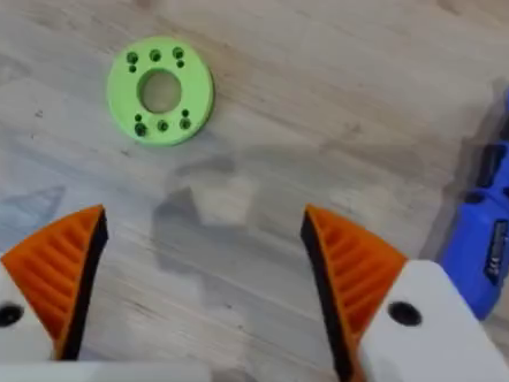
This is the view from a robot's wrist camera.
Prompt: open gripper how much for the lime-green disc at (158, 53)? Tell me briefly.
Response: Edge to edge, the lime-green disc at (158, 53) spans 8.8 centimetres.

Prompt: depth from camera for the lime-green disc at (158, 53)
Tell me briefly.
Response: The range from the camera to the lime-green disc at (158, 53) is 35.6 centimetres.

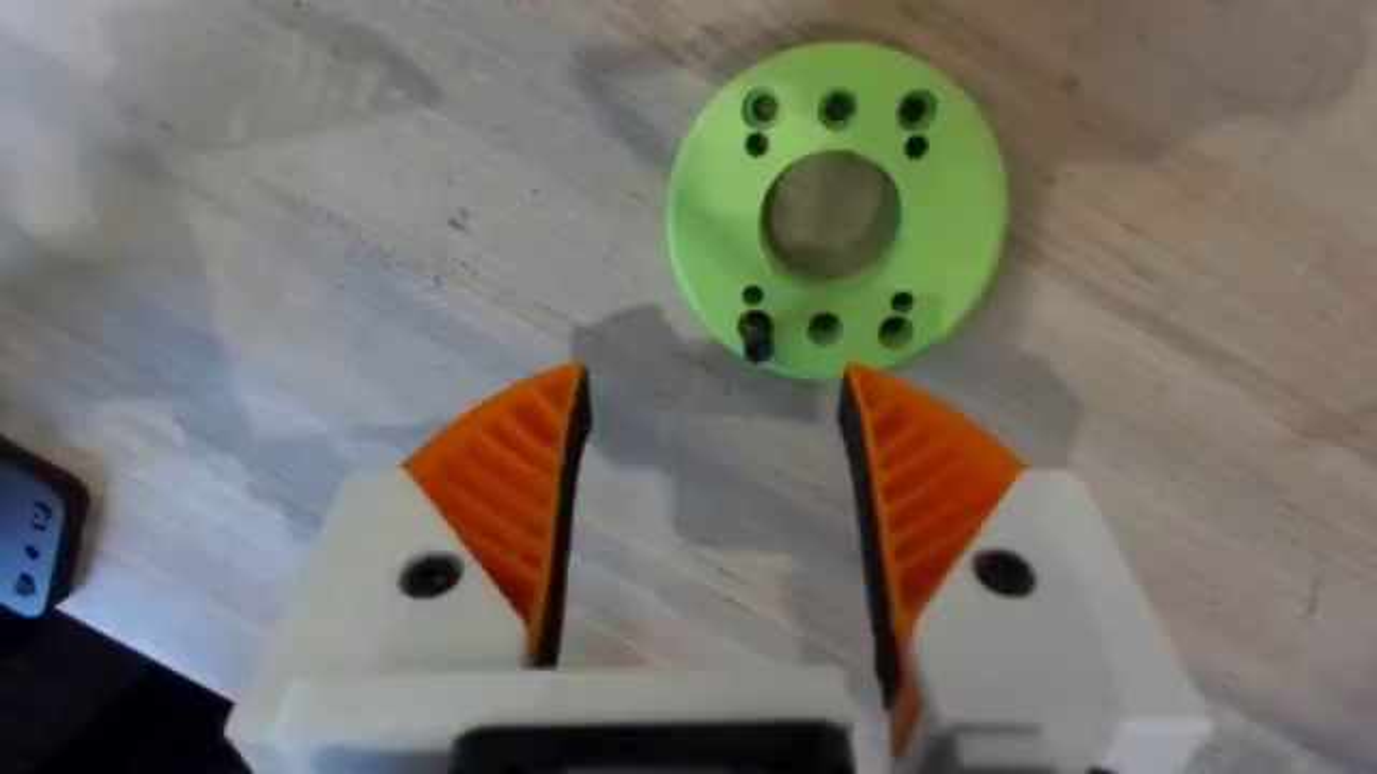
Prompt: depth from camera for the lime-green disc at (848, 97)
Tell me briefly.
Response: The range from the camera to the lime-green disc at (848, 97) is 20.0 centimetres.

